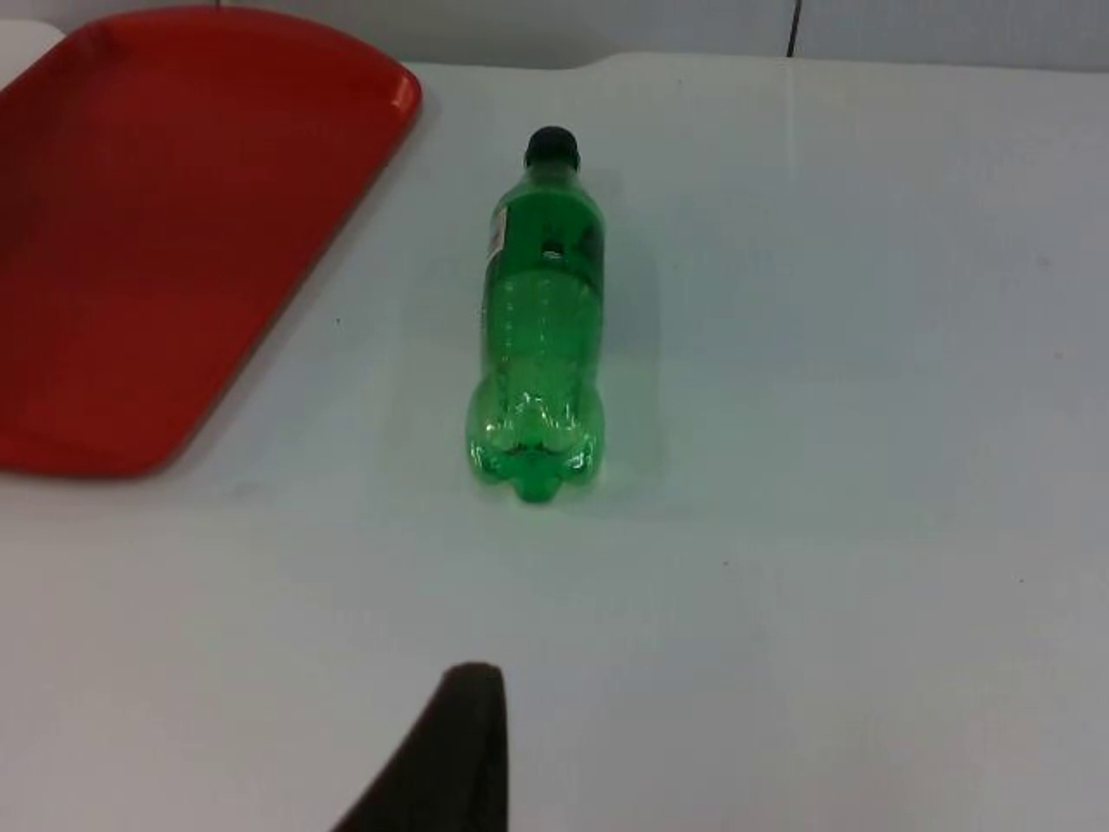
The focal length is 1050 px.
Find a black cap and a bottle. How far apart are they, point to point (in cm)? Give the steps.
Black cap: pixel (551, 143), depth ≈ 59.5 cm
Bottle: pixel (538, 416), depth ≈ 44.9 cm
Gap in the image plane ≈ 15.8 cm
Depth gap = 59.5 - 44.9 = 14.6 cm
Straight-line distance = sqrt(gap in the image plane^2 + depth gap^2) = sqrt(15.8^2 + 14.6^2) = 21.5 cm
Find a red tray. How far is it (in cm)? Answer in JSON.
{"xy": [191, 151], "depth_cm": 65.5}
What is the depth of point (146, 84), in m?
0.704
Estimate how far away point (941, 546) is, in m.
0.465
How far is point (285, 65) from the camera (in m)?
0.698
